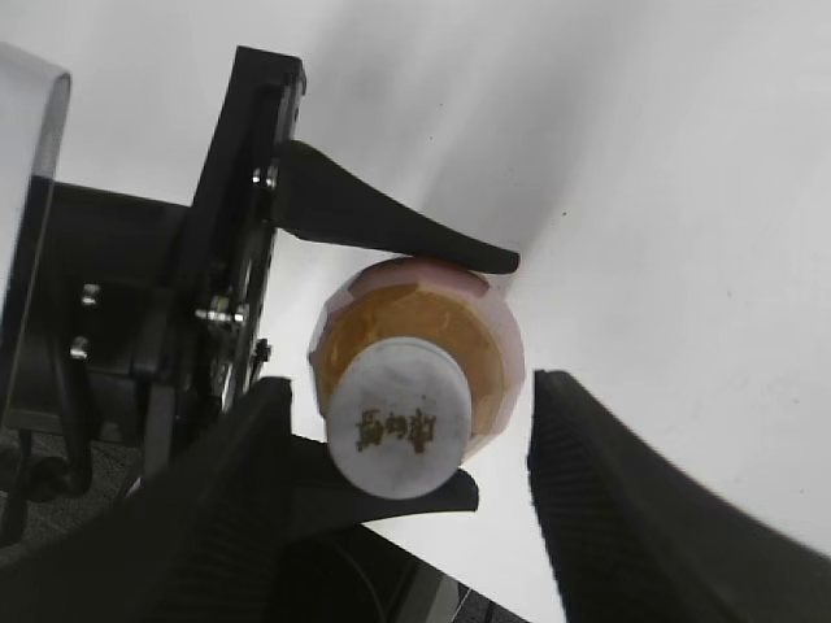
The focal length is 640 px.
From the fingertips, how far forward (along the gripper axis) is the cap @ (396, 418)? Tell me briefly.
0.006m in the pointing direction.

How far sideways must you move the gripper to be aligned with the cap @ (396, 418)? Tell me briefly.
For the cap @ (396, 418): 0.003m left.

